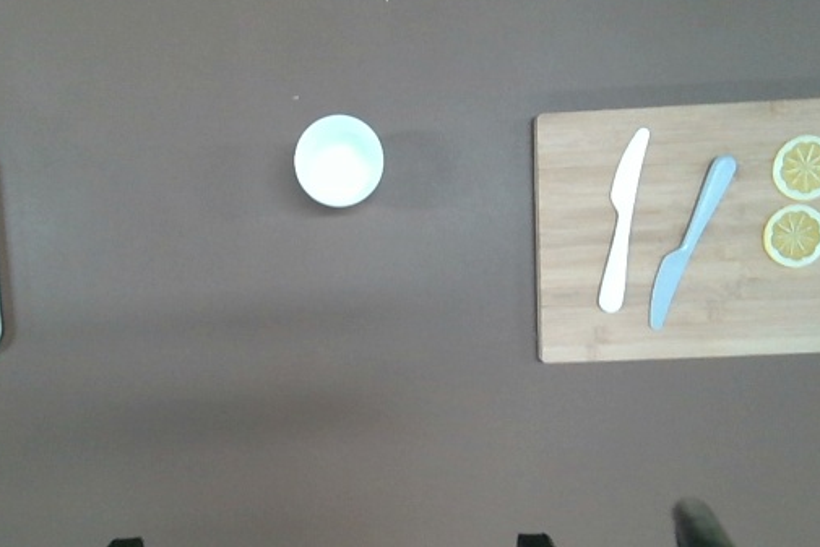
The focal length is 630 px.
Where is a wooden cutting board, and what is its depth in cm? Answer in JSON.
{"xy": [738, 304], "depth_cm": 60.0}
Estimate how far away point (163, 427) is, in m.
0.66
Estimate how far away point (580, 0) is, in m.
0.59
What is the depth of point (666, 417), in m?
0.63
